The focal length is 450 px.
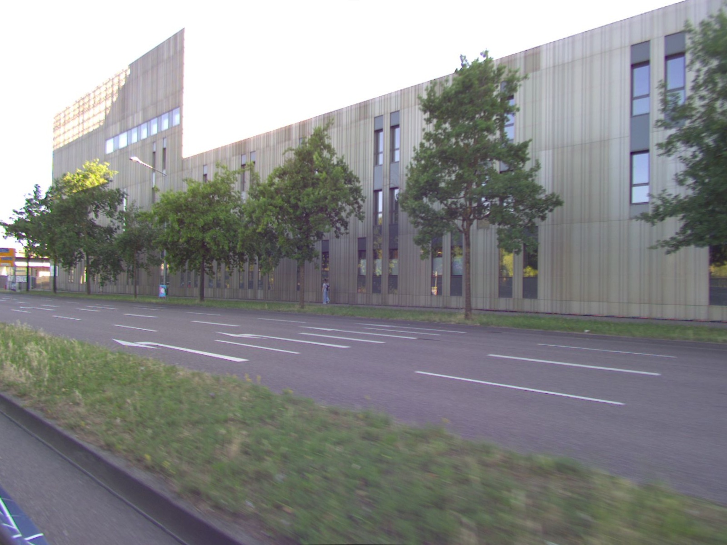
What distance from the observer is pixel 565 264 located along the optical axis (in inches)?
881

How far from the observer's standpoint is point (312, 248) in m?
24.8

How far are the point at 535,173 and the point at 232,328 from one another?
1208 centimetres

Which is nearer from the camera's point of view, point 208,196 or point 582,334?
point 582,334

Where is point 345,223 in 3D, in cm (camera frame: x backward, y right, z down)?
(-2770, -112, -294)

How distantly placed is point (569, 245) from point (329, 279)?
1616 cm

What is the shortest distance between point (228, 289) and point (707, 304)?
33713mm

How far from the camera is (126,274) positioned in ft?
176

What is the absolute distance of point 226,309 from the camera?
26.1 meters

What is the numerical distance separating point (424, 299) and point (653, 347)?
16056mm

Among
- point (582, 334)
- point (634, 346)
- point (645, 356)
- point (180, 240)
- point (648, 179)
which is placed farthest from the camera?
point (180, 240)

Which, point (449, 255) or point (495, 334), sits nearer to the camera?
point (495, 334)

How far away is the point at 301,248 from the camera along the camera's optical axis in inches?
958

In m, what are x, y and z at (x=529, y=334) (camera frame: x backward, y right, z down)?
(-14.92, 5.43, 1.97)

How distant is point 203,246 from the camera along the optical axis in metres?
30.7

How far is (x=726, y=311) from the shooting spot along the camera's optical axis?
1851cm

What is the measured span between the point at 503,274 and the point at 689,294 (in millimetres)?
8176

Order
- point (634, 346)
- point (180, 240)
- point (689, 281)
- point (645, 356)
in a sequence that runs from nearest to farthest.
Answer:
1. point (645, 356)
2. point (634, 346)
3. point (689, 281)
4. point (180, 240)

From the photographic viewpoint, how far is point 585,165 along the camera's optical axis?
21942 millimetres

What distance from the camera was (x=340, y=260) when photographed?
104 ft

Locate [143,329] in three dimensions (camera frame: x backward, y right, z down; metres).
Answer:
(-13.31, -6.51, 1.65)

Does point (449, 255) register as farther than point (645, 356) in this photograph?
Yes

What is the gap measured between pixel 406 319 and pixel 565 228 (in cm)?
982
